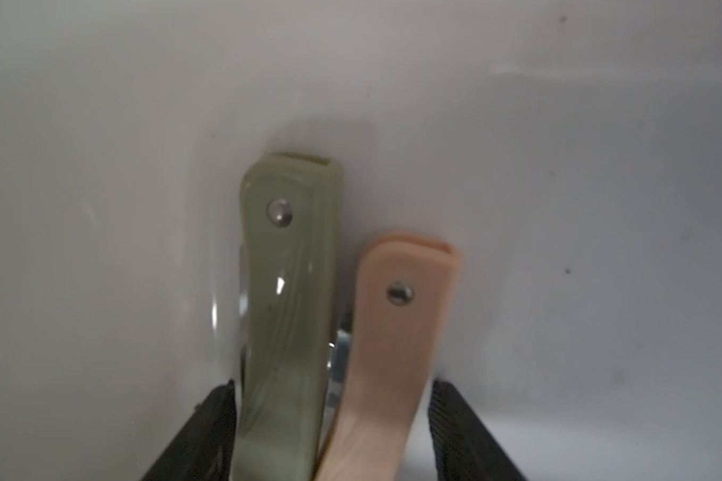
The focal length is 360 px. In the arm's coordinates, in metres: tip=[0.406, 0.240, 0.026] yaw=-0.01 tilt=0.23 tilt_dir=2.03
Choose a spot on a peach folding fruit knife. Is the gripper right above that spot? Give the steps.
Peach folding fruit knife: at (386, 354)
Spot straight below the gripper: (334, 406)
Error right in the picture ≈ 0.013 m
Error up in the picture ≈ 0.019 m
Picture right, in the arm's axes = (cos(yaw), sin(yaw)) = (cos(-0.01), sin(-0.01)) = (1.000, -0.010)
Picture up, in the arm's axes = (-sin(yaw), cos(yaw)) = (0.010, 1.000)
Move = error right × picture right + error up × picture up = 0.013 × (1.000, -0.010) + 0.019 × (0.010, 1.000) = (0.013, 0.019) m
Goal = tip + move = (0.406, 0.240) + (0.013, 0.019) = (0.419, 0.259) m
Distance to move = √(0.013² + 0.019²) = 0.023 m
Lined up (within 0.02 m)? 0.023 ≥ 0.02, so no
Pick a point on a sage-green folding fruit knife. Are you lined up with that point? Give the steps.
Sage-green folding fruit knife: at (284, 325)
Spot straight below the gripper: (334, 406)
Error right in the picture ≈ -0.011 m
Error up in the picture ≈ 0.028 m
Picture right, in the arm's axes = (cos(yaw), sin(yaw)) = (cos(-0.01), sin(-0.01)) = (1.000, -0.010)
Picture up, in the arm's axes = (-sin(yaw), cos(yaw)) = (0.010, 1.000)
Move = error right × picture right + error up × picture up = -0.011 × (1.000, -0.010) + 0.028 × (0.010, 1.000) = (-0.011, 0.028) m
Goal = tip + move = (0.406, 0.240) + (-0.011, 0.028) = (0.395, 0.268) m
Distance to move = √((-0.011)² + 0.028²) = 0.030 m
Lined up (within 0.02 m)? 0.030 ≥ 0.02, so no
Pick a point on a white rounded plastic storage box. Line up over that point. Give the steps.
White rounded plastic storage box: at (607, 130)
Spot straight below the gripper: (334, 406)
Error right in the picture ≈ 0.056 m
Error up in the picture ≈ 0.069 m
Picture right, in the arm's axes = (cos(yaw), sin(yaw)) = (cos(-0.01), sin(-0.01)) = (1.000, -0.010)
Picture up, in the arm's axes = (-sin(yaw), cos(yaw)) = (0.010, 1.000)
Move = error right × picture right + error up × picture up = 0.056 × (1.000, -0.010) + 0.069 × (0.010, 1.000) = (0.057, 0.068) m
Goal = tip + move = (0.406, 0.240) + (0.057, 0.068) = (0.463, 0.308) m
Distance to move = √(0.057² + 0.068²) = 0.089 m
Lined up before moving (within 0.02 m)? 0.089 ≥ 0.02, so no
